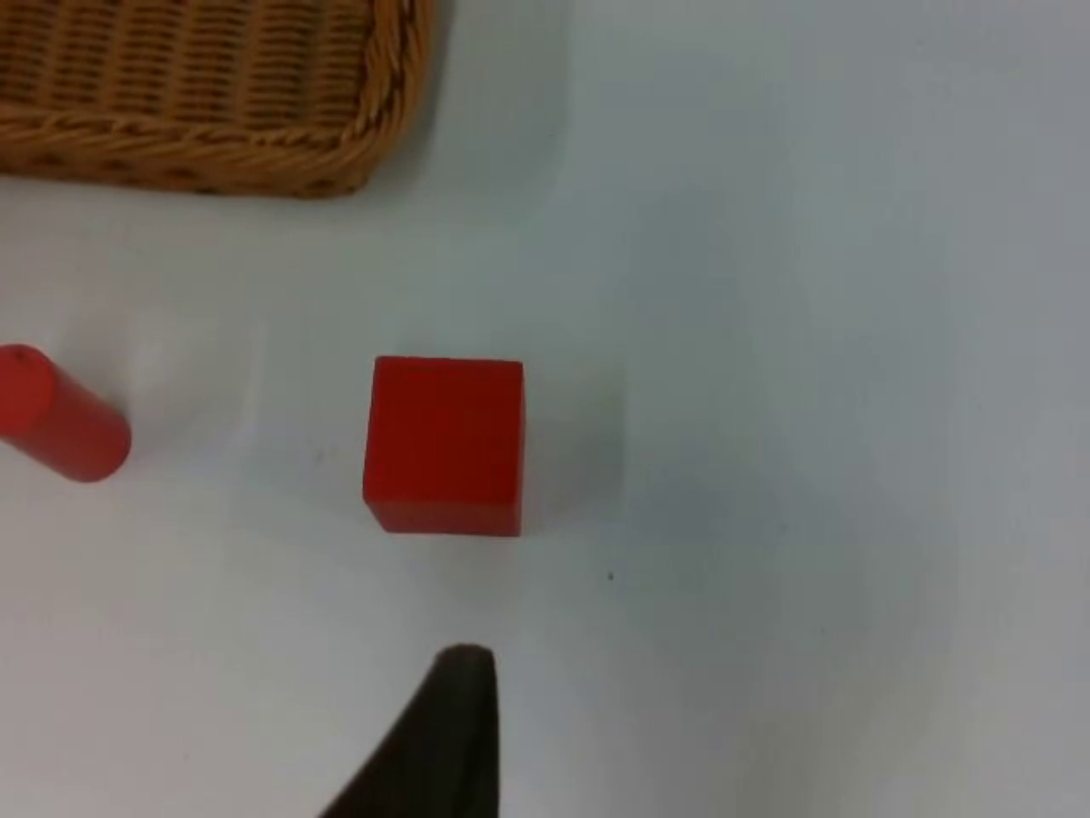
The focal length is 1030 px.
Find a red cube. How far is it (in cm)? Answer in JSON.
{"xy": [447, 443], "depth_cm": 32.2}
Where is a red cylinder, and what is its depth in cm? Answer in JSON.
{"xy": [58, 428], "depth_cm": 32.7}
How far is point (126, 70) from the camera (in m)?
0.42
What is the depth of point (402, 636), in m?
0.35
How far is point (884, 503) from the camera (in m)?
0.37
